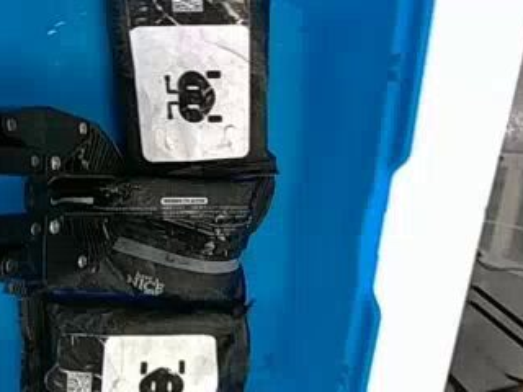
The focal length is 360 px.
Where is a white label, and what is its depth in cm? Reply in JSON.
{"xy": [190, 57], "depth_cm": 18.0}
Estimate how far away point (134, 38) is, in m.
0.177
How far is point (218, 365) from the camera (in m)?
0.207
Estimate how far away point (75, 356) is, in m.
0.191
